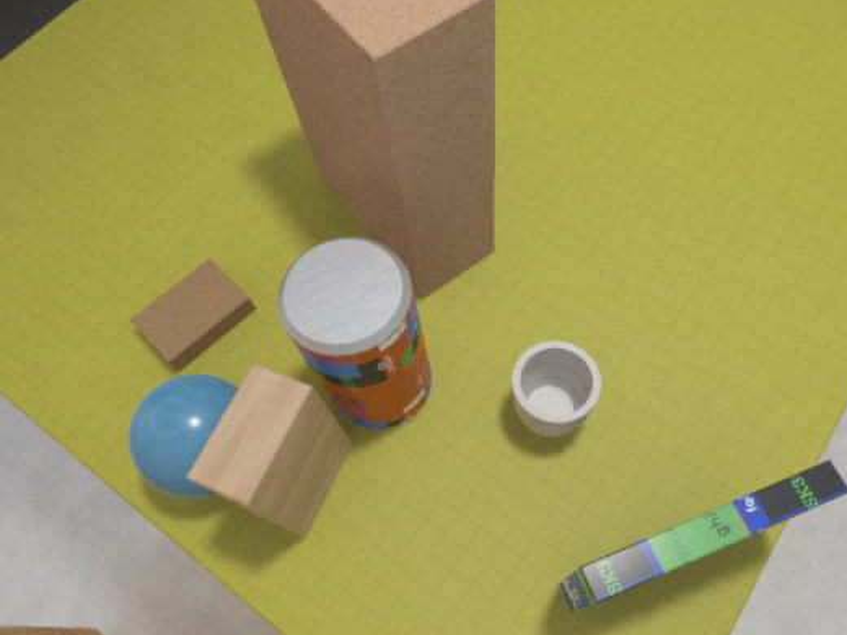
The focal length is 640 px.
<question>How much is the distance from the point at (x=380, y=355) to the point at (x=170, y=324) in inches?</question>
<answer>7.6 inches</answer>
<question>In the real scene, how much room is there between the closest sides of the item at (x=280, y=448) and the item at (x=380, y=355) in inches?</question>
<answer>0.4 inches</answer>
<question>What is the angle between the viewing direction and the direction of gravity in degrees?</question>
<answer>28°</answer>
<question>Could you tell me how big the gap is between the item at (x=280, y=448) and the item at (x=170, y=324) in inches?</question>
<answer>3.6 inches</answer>
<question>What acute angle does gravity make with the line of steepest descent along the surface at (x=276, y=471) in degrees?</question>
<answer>1°</answer>
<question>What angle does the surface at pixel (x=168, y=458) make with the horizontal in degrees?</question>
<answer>37°</answer>
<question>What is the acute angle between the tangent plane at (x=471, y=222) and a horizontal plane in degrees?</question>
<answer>90°</answer>
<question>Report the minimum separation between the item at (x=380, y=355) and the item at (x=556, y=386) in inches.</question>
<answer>2.0 inches</answer>
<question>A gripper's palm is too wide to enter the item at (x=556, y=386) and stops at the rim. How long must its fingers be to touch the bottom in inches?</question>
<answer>1.8 inches</answer>
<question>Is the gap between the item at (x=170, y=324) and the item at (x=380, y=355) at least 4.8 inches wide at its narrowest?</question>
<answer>no</answer>
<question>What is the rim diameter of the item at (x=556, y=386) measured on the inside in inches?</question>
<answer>1.6 inches</answer>
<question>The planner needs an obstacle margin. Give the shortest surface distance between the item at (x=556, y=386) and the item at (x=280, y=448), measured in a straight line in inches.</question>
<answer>4.0 inches</answer>
